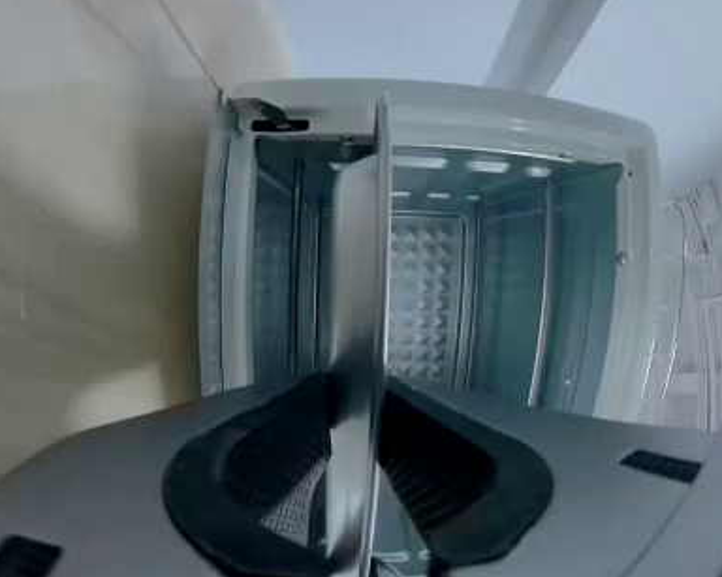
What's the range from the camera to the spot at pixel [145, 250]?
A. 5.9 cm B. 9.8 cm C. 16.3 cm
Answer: B
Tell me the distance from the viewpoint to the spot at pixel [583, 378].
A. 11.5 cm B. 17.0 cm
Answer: B
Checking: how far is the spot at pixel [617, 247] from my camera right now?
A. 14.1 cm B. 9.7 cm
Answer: A
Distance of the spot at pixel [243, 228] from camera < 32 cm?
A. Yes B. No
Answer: A
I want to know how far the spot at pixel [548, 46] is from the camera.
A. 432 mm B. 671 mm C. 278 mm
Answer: B
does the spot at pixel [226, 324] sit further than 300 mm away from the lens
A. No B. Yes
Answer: A
